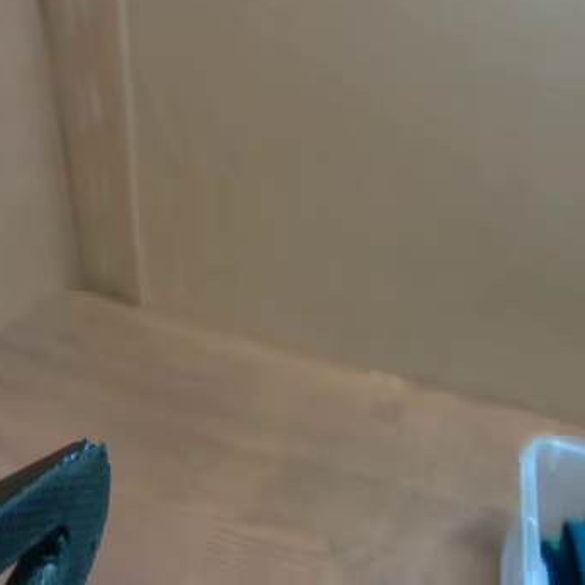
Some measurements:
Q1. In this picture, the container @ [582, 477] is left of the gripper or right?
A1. right

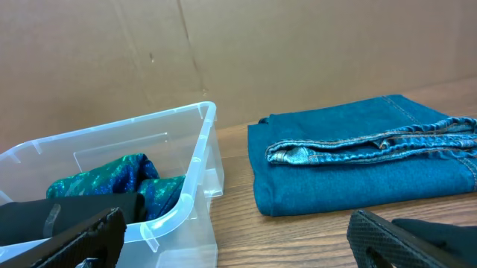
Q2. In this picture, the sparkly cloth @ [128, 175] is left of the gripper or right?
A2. left

